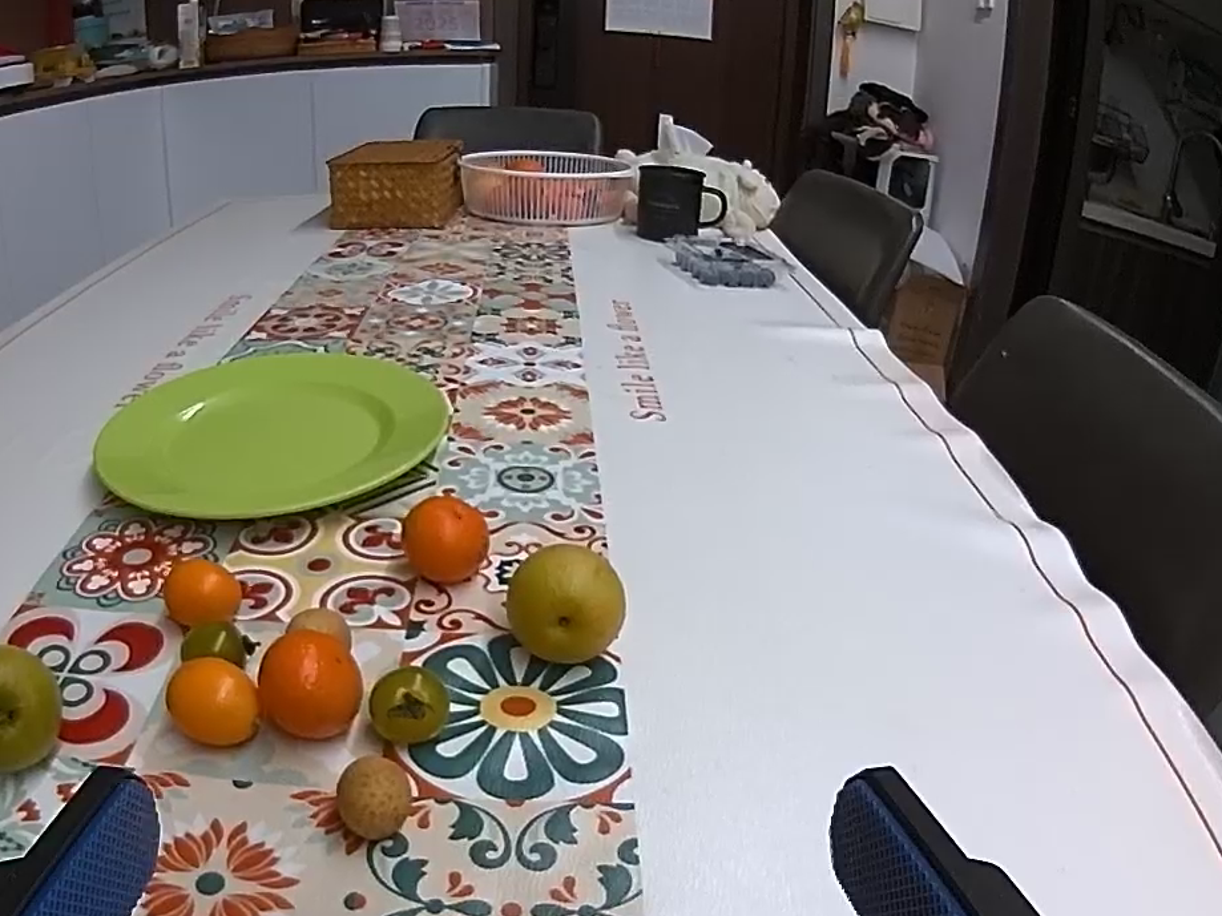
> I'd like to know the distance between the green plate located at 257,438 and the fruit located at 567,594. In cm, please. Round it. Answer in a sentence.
The distance from the green plate located at 257,438 to the fruit located at 567,594 is 27cm.
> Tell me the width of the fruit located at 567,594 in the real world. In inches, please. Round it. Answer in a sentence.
A gripper closing on the fruit located at 567,594 needs an opening of about 2in.
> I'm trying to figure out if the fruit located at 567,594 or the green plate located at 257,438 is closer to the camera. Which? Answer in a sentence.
From the camera's viewpoint, the closer of the fruit located at 567,594 and the green plate located at 257,438 is the fruit.
